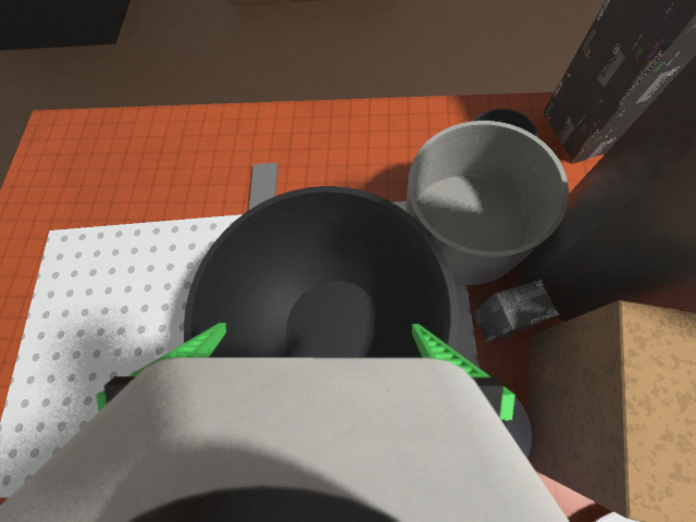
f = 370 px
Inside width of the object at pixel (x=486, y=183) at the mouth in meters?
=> 0.10
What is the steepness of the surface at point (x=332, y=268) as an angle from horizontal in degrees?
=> 38
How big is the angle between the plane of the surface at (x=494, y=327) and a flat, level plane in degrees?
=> 90
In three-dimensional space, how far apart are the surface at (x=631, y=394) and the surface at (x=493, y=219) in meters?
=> 0.18
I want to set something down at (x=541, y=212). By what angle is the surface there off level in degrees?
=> 89
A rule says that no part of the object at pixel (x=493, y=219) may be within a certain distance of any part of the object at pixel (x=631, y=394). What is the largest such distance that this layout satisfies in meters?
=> 0.05
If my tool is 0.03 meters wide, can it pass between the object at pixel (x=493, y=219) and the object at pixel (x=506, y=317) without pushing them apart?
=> nope
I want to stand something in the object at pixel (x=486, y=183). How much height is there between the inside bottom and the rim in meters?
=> 0.07
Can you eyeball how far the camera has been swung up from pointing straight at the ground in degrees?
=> 20
